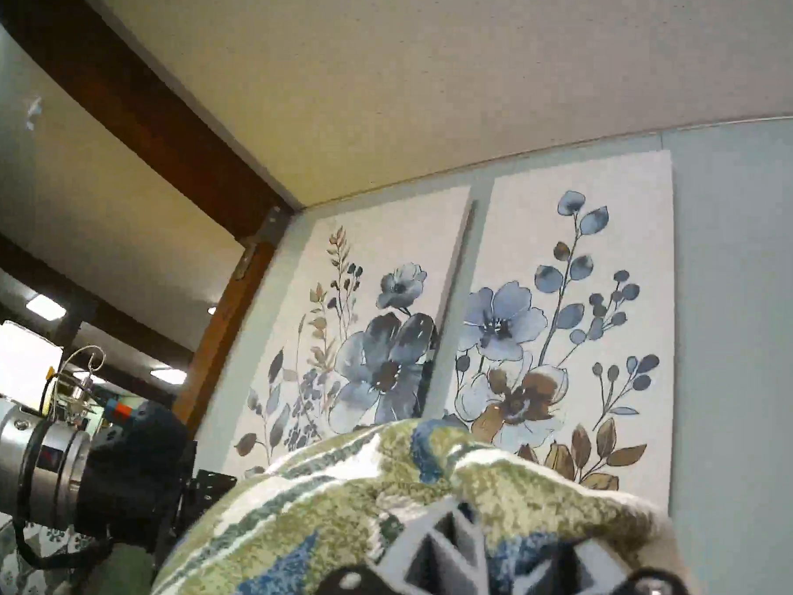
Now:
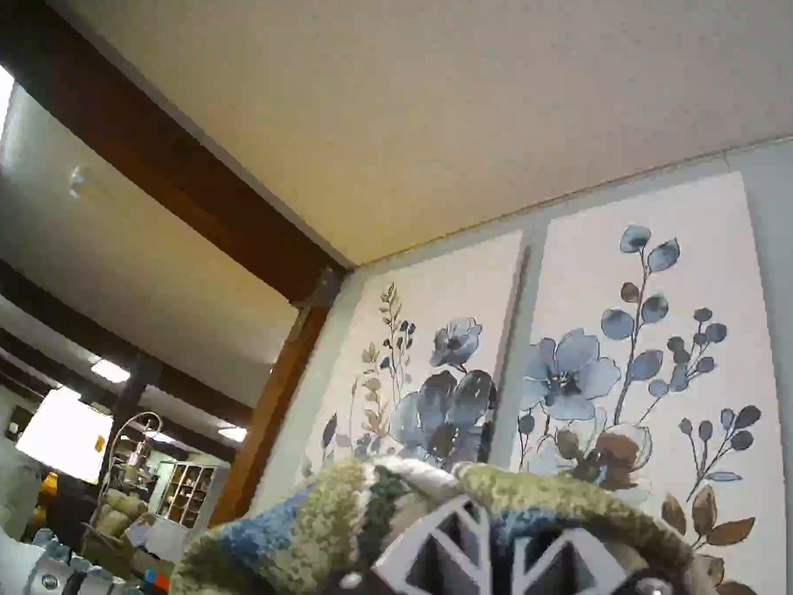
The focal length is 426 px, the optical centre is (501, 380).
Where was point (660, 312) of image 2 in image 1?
[586, 270]
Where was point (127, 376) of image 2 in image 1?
[62, 312]
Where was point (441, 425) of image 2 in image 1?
[385, 362]
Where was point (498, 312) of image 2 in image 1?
[442, 261]
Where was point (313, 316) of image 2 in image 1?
[259, 254]
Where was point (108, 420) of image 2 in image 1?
[57, 350]
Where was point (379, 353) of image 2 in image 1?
[326, 294]
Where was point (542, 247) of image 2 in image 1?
[487, 203]
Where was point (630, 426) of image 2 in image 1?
[552, 367]
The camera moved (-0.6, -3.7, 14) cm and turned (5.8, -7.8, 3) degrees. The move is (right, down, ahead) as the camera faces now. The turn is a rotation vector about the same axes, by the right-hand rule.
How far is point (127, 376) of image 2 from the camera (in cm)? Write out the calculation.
Same point in image 1: (62, 312)
Lens distortion: too large to triangulate
Depth by eye: about 389.3 cm
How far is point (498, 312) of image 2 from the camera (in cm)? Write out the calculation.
Same point in image 1: (442, 261)
Lens distortion: small
Corrected for the turn = (442, 261) rotated by (-5.8, 7.8, -3) degrees = (496, 309)
Parallax in y = 309 - 312 = -3 px, too small to triangulate
Depth by eye: about 137.1 cm
